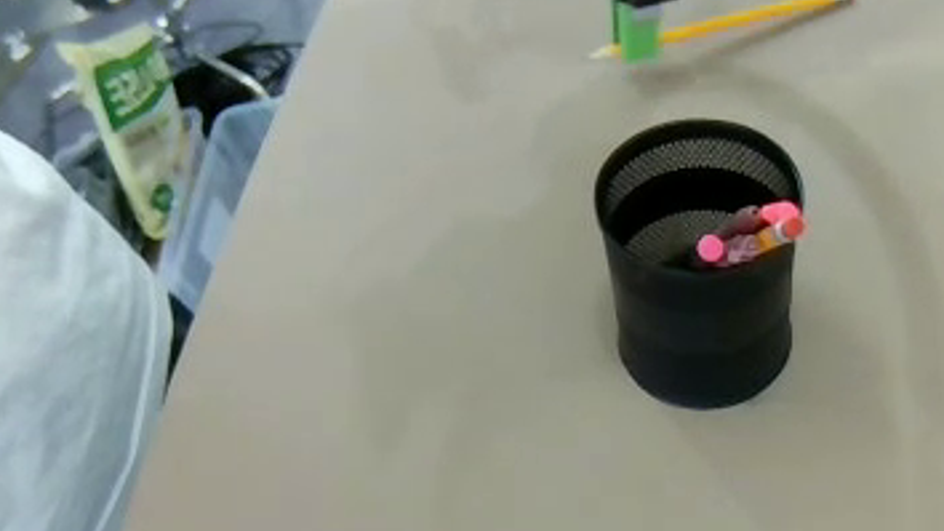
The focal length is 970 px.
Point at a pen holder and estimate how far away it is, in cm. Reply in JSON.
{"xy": [705, 334], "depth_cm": 38.7}
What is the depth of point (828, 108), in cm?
51.6
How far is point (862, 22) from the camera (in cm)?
54.9
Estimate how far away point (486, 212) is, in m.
0.517
